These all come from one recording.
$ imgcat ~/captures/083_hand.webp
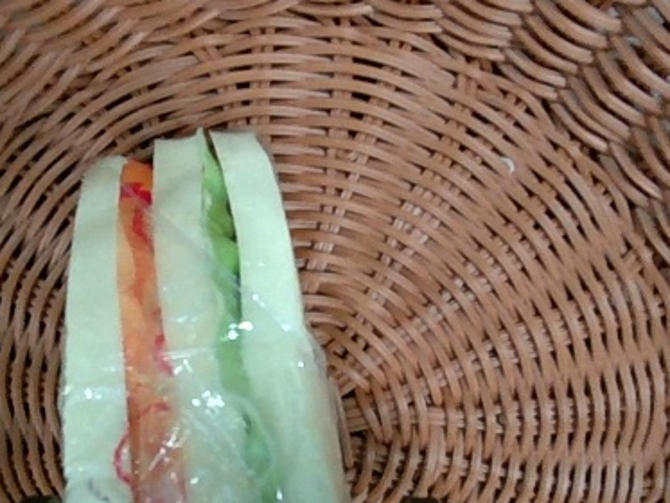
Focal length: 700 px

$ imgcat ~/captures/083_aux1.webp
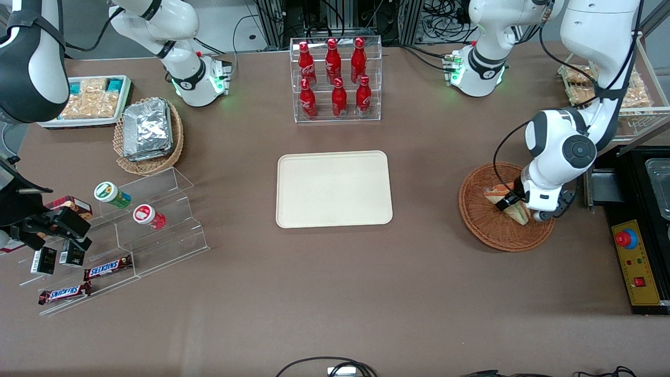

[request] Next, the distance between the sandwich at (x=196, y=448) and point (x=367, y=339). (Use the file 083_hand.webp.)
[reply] Roughly 78 mm.
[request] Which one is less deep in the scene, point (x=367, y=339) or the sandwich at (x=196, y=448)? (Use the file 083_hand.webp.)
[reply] The sandwich at (x=196, y=448).
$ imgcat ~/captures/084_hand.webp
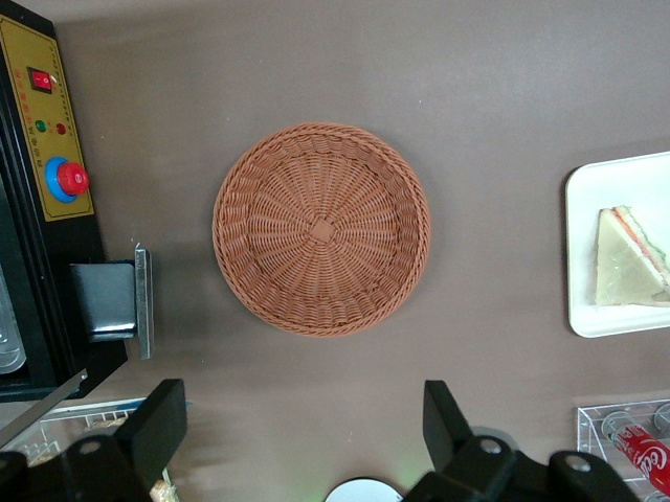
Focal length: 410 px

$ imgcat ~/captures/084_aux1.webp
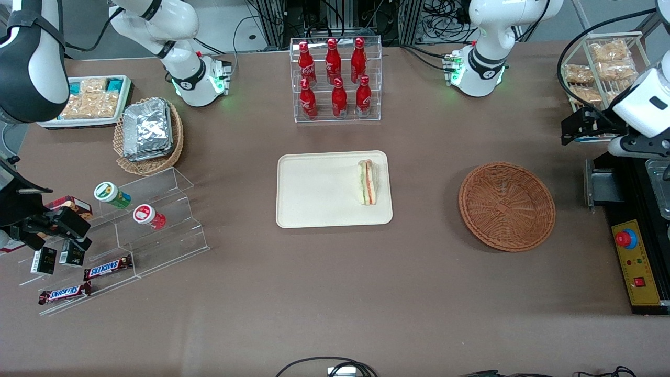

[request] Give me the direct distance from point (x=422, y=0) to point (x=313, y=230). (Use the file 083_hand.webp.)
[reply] Roughly 63 mm.
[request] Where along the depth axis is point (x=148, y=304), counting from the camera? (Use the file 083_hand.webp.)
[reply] Roughly 138 mm.
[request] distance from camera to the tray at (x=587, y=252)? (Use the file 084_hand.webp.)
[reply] Roughly 598 mm.
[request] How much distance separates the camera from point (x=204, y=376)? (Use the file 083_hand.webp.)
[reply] Roughly 130 mm.
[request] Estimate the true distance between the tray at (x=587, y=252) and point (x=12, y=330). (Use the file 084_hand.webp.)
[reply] Roughly 787 mm.
